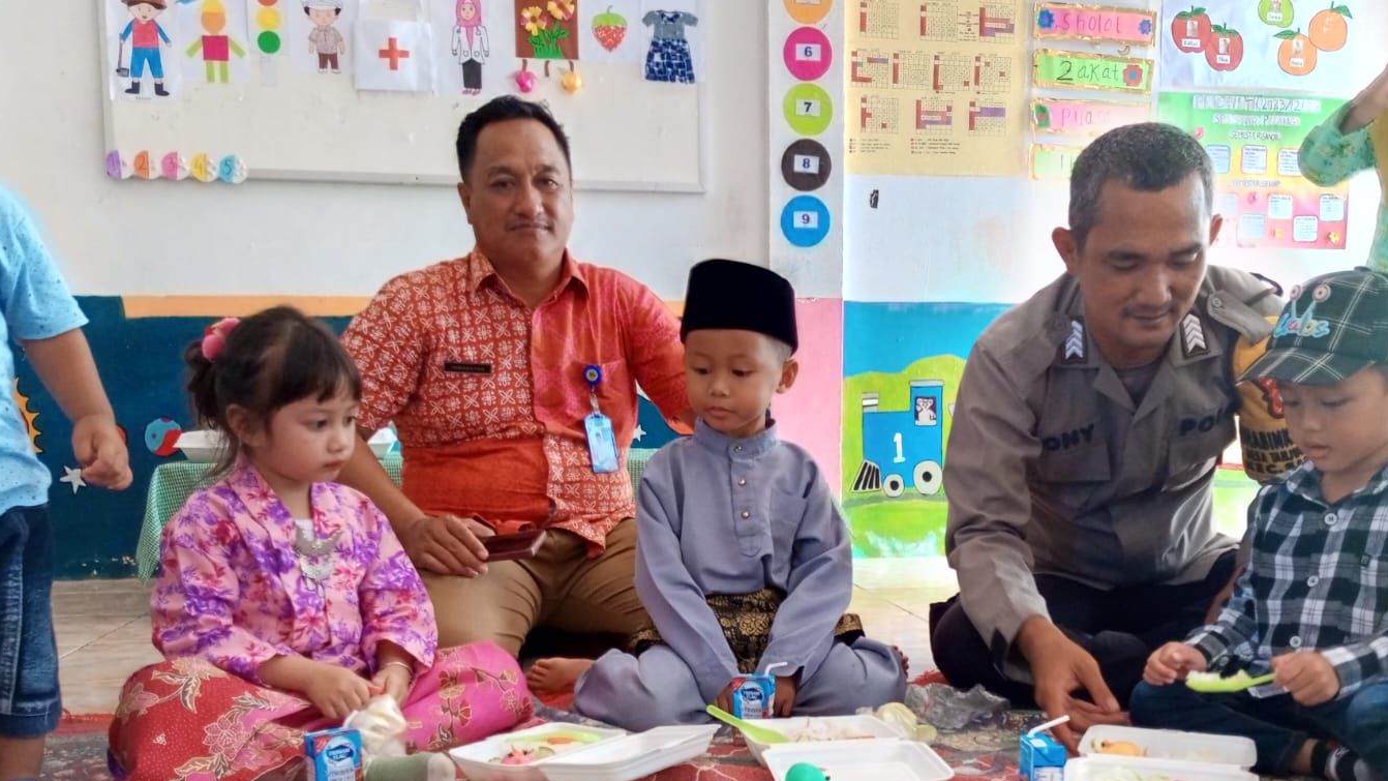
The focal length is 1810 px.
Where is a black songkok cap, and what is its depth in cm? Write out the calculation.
Pixel: (738, 300)
Endpoints: (689, 289), (796, 314)
Apparent size = sqrt((796 - 689)^2 + (314 - 289)^2) = 110 px
Real size: about 15.6 cm
Distance from the camera = focal length * real size / apparent size = 1810 * 15.6 / 110 = 256.7 cm
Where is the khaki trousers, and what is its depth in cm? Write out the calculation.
Pixel: (544, 593)
Endpoints: (436, 614), (631, 576)
Apparent size = sqrt((631 - 436)^2 + (614 - 576)^2) = 199 px
Real size: about 32.7 cm
Distance from the camera = focal length * real size / apparent size = 1810 * 32.7 / 199 = 297.4 cm
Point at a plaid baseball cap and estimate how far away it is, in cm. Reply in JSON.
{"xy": [1347, 330], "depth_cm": 220.8}
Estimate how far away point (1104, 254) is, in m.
2.472
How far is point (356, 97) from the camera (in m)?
4.043
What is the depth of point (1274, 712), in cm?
238.2
